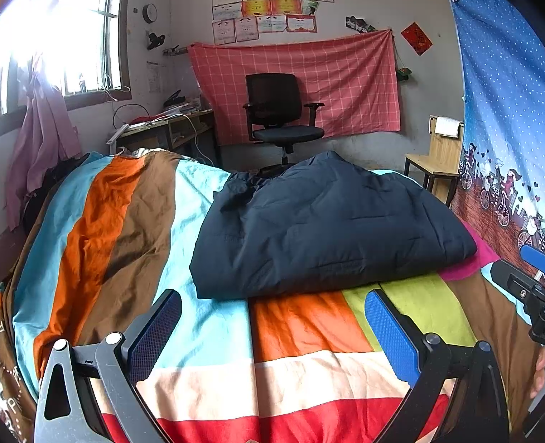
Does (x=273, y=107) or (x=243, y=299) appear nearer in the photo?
(x=243, y=299)

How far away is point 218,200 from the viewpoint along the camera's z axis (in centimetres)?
39.0

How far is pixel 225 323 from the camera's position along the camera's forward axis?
0.30 metres

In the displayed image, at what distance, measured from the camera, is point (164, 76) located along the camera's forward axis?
1386 millimetres

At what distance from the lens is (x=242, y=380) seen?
21.6 cm

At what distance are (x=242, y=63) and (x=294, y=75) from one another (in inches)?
17.99

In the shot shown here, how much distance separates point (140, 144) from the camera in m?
0.88

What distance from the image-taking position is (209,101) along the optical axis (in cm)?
164.1

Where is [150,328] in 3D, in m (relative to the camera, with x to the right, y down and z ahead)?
(-0.050, 0.043, 0.072)

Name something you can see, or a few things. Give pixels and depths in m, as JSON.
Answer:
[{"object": "bed", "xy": [206, 345], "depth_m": 0.268}, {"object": "red checked cloth", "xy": [341, 80], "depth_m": 1.618}]

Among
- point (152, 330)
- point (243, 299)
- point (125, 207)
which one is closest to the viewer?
point (152, 330)

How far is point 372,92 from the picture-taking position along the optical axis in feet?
5.50

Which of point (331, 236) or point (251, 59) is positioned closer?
point (331, 236)

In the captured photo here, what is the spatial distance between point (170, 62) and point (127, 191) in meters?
1.63

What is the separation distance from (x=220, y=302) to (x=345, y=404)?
0.810 ft

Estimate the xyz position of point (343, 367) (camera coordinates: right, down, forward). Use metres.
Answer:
(0.091, 0.186, 0.225)

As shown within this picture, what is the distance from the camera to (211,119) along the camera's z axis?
161.4 cm

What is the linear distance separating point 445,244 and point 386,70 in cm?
210.9
